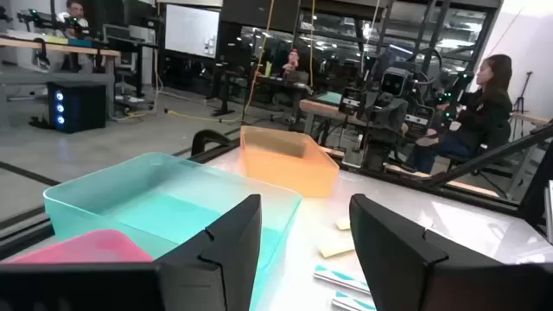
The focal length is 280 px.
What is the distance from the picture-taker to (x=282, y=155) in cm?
76.6

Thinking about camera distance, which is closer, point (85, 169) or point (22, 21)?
point (85, 169)

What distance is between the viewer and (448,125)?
2021mm

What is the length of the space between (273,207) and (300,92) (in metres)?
3.81

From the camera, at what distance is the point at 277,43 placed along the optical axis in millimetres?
4618

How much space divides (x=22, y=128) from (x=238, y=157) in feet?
10.38

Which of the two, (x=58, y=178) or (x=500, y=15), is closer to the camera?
(x=58, y=178)

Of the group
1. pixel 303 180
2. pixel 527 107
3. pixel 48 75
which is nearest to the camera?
pixel 303 180

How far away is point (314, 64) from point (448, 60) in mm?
2166

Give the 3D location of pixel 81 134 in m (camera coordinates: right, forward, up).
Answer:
(-2.027, 2.843, 0.246)

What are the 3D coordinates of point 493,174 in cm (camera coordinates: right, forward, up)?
(315.7, 408.1, -24.5)

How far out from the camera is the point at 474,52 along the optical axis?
4258 millimetres

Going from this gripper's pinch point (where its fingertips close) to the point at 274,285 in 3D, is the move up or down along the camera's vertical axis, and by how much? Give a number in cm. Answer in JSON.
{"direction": "down", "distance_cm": 12.5}

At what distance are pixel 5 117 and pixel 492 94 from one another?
4012mm

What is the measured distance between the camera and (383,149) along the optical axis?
71.3cm

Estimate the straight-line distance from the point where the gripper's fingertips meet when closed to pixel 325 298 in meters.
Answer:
0.24

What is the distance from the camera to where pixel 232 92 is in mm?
4985

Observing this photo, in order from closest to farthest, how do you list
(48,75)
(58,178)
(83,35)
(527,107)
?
(58,178) < (48,75) < (83,35) < (527,107)

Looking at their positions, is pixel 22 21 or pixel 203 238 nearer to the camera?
pixel 203 238

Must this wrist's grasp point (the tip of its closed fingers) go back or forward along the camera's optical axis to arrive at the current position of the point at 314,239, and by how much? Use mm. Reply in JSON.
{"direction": "forward", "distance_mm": 306}

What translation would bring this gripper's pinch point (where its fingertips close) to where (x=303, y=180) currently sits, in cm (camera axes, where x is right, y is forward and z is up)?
(3.7, 43.8, -2.4)

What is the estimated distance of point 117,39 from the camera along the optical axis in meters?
3.40

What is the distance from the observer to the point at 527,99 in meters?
3.91

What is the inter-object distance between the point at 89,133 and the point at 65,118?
0.24 m

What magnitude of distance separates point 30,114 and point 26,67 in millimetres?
460

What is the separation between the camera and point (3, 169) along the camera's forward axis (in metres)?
1.97

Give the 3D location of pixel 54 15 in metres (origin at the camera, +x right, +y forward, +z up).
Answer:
(-2.468, 3.045, 1.573)
